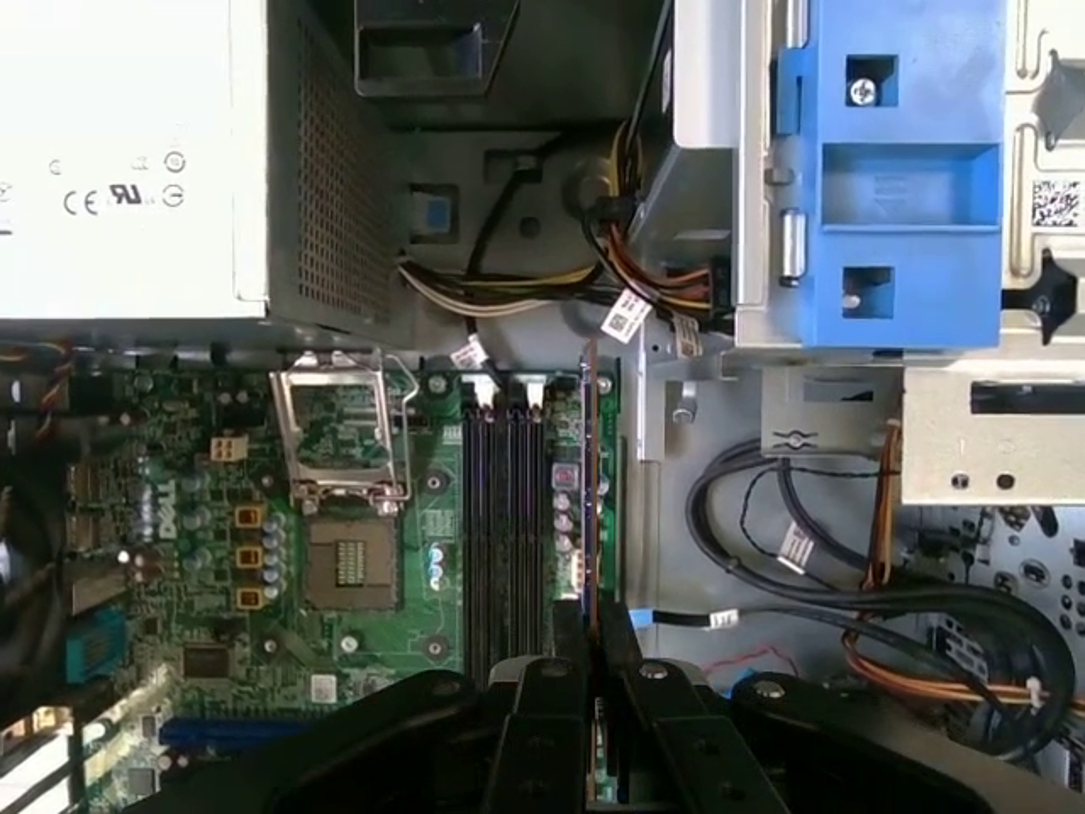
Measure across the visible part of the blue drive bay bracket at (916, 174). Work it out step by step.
Actual span ≈ 4.2 cm
Edge pixels: (793, 172), (1001, 176)
Span in pixels = √((1001 - 793)² + (176 - 172)²) = 208 px
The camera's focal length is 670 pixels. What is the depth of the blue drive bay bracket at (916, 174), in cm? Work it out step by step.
Depth = focal length × actual span / span in pixels = 670 × 4.2 / 208 = 13.5 cm
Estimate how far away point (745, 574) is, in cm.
29.5
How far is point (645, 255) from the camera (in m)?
0.26
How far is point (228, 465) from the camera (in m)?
0.30
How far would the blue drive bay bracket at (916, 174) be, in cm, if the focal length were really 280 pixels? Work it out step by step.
Depth = focal length × actual span / span in pixels = 280 × 4.2 / 208 = 5.7 cm
